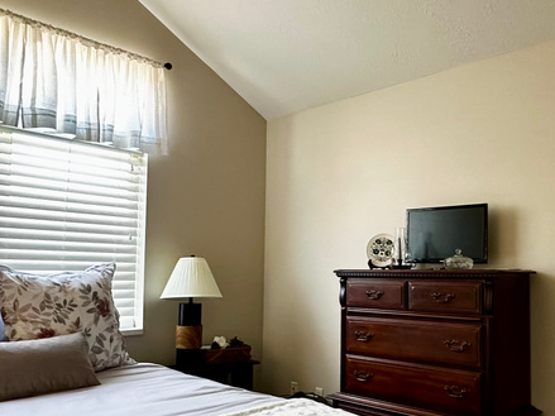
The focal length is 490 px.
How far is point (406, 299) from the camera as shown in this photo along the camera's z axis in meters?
2.37

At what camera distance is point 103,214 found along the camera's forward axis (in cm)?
331

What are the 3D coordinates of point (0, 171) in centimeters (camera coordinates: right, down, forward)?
(-146, -18, 299)

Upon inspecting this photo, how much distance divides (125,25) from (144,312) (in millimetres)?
1853

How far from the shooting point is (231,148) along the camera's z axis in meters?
3.89

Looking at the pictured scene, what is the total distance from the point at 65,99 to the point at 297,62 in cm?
141

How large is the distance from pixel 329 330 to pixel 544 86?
203 centimetres

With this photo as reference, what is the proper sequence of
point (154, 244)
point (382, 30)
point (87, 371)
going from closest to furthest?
point (87, 371) → point (382, 30) → point (154, 244)

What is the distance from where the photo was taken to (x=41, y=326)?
8.05 feet

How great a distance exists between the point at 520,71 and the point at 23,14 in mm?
2736

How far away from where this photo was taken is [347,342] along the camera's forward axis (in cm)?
264

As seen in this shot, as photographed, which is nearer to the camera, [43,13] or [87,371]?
[87,371]

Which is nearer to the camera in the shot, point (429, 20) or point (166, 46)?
point (429, 20)

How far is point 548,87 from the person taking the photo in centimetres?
236

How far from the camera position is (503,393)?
2.04m

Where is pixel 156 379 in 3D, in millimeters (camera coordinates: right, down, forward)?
(-534, 797, 2319)

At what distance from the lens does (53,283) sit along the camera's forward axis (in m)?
2.64

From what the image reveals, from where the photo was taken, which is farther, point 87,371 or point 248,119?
point 248,119

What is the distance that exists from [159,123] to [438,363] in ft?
7.66

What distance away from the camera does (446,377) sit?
7.01ft

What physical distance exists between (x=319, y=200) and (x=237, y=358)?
1233 millimetres

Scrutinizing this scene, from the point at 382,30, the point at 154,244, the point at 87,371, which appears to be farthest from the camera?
the point at 154,244

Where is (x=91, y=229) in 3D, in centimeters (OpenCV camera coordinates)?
(-110, 15, 325)
